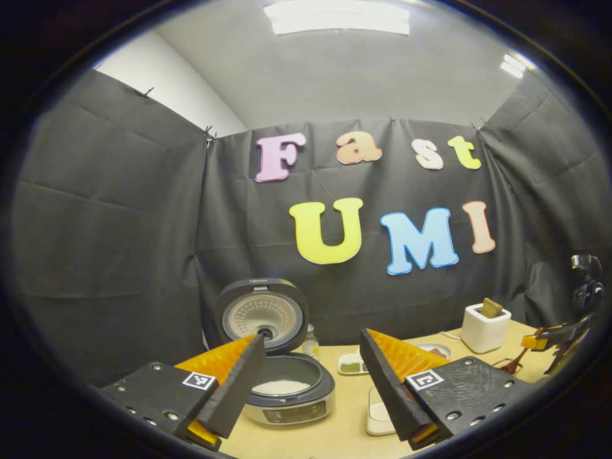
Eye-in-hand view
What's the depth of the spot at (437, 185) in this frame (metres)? 0.896
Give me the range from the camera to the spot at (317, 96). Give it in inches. 87.0
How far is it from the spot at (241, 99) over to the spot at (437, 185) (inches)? 110.8
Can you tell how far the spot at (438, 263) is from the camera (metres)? 0.800
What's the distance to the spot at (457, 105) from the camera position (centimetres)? 168.3
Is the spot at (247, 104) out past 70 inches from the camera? Yes.
